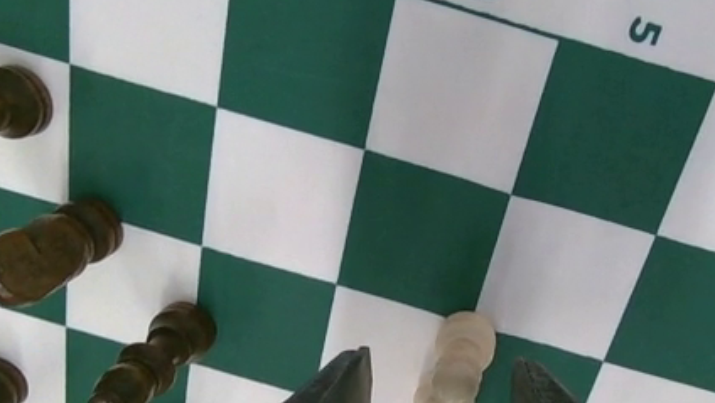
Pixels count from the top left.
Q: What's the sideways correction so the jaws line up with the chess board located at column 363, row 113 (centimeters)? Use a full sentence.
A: Relative to the jaws, the side-to-side position of the chess board is 1.8 centimeters to the left.
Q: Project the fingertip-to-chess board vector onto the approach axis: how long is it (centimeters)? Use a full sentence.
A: The forward offset of the chess board from the gripper's fingertips along the tool axis is 5.0 centimeters.
